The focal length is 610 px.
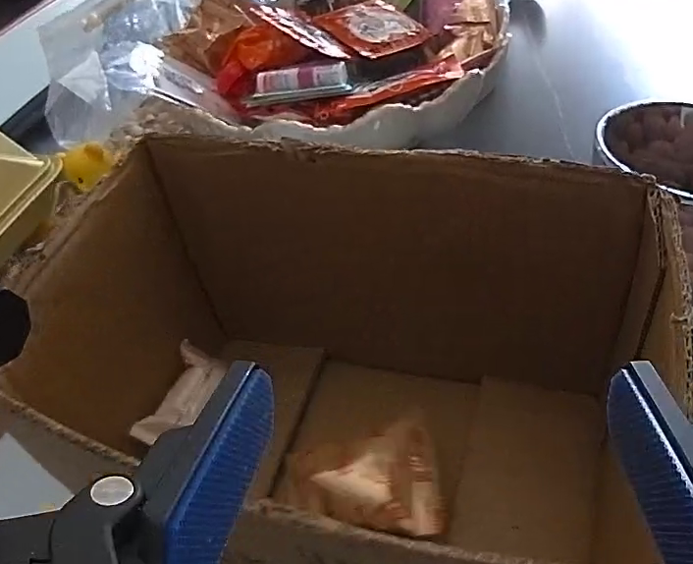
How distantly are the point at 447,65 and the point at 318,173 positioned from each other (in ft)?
0.661

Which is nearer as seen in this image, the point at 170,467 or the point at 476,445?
the point at 170,467

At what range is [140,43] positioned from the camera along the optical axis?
502 mm

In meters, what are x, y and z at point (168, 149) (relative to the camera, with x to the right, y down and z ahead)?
(-0.084, -0.059, 0.268)

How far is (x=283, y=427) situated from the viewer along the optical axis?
0.314 metres

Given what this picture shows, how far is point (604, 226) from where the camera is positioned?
21.6 cm

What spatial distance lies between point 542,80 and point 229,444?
566 mm

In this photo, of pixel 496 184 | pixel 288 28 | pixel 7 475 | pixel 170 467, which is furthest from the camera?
pixel 288 28

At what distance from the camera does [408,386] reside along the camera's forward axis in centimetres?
32.5

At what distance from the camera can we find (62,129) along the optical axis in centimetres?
45.6

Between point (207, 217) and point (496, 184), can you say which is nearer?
point (496, 184)

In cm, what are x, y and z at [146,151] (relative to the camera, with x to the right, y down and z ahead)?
(-9.6, -5.9, 27.2)

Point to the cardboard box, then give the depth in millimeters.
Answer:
(394, 247), 261 millimeters

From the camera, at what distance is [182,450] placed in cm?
9.2

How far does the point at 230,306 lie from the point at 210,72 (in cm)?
23.6

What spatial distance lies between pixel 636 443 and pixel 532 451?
198mm

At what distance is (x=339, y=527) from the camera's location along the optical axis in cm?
12.9

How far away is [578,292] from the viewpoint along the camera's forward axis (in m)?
0.244
